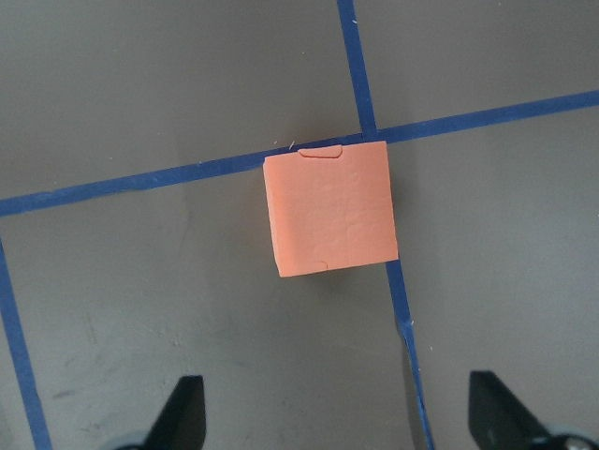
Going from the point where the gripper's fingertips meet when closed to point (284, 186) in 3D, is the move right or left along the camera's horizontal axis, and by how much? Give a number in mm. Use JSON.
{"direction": "left", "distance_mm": 20}

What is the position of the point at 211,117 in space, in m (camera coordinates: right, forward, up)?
(-0.054, 0.262, 0.066)

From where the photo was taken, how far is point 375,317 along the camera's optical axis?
281mm

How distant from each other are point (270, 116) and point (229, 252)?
0.087 meters

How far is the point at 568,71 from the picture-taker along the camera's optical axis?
0.917ft

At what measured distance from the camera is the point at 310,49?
0.264 metres

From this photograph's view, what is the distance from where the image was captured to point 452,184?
27.8 centimetres

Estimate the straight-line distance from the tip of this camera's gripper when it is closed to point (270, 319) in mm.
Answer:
118

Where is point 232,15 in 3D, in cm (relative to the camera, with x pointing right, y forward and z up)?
(-4.1, 25.9, 12.6)

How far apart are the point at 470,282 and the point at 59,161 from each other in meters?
0.266

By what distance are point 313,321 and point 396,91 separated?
6.04 inches

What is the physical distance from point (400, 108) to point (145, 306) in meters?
0.200

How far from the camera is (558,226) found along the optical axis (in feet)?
0.941

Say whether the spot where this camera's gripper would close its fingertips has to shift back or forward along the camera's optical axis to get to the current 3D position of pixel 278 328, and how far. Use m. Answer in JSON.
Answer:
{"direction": "forward", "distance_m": 0.115}

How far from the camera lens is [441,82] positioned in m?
0.273

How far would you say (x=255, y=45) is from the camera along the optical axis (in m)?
0.261

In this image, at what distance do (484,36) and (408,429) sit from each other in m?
0.259

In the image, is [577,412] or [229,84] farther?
[577,412]

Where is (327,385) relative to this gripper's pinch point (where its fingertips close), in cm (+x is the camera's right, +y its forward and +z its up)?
(0.5, 12.1, -4.5)

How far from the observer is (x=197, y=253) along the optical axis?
267 mm

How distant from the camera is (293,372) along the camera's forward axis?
0.914ft

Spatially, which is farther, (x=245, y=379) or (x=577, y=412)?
(x=577, y=412)

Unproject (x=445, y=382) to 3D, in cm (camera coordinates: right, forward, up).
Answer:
(9.6, 28.8, -10.4)

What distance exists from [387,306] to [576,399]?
15.0 cm
